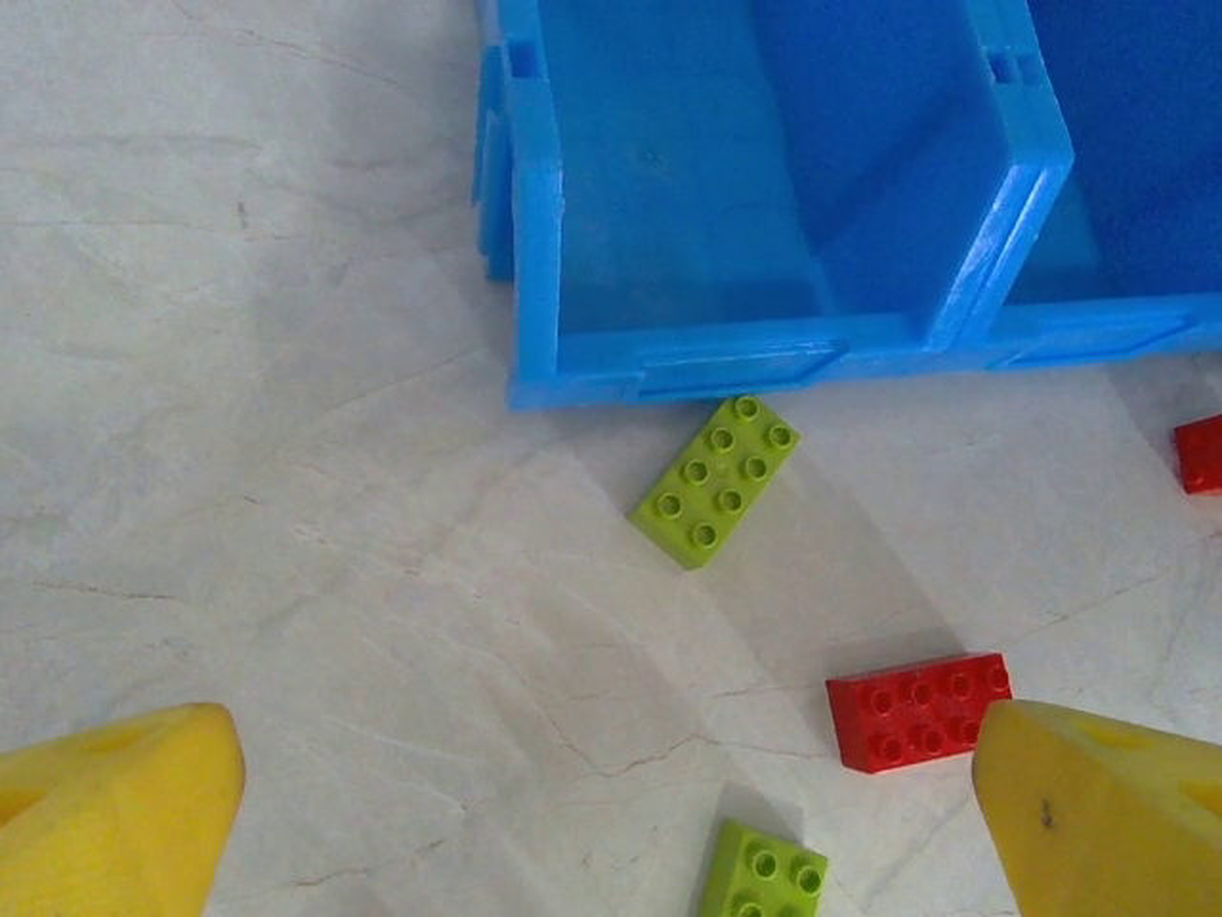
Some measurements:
<question>What's the grasp width for the green brick, in centimeters? Digits only.</question>
<answer>3.2</answer>
<question>How long is the green brick please, in centimeters? Digits only.</question>
<answer>6.5</answer>
